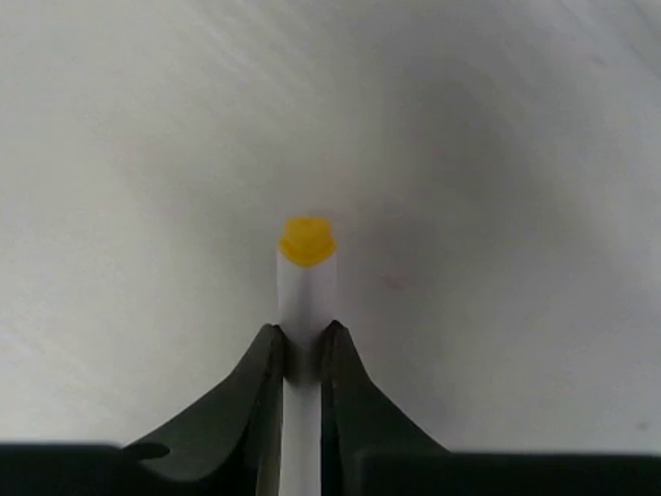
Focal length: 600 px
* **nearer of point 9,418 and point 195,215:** point 195,215
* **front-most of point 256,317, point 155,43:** point 155,43
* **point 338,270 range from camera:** 15.0 cm
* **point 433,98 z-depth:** 12.5 cm
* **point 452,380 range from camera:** 16.0 cm
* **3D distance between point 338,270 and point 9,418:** 13.9 cm
